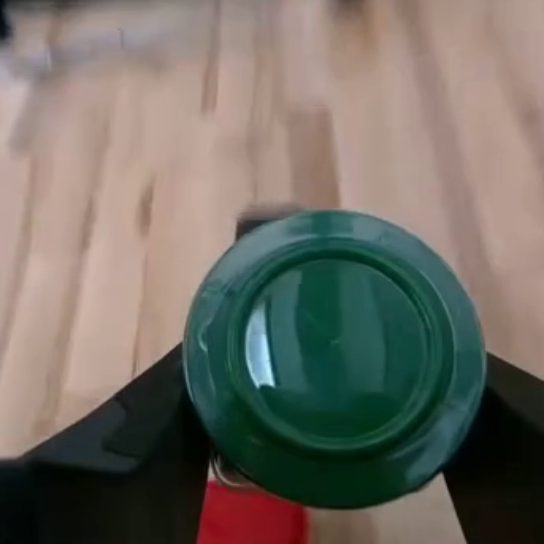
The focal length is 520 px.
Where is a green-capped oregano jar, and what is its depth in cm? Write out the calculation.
Pixel: (335, 351)
Opposite edges: (184, 359), (484, 359)
Size in the image = 484 − 184 = 300 px
Physical size ≈ 4.5 cm
Distance from the camera = focal length × physical size / size in the image = 520 × 4.5 / 300 = 7.8 cm
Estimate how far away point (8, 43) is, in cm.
50.8
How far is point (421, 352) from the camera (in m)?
0.076
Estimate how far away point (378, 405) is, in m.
0.073
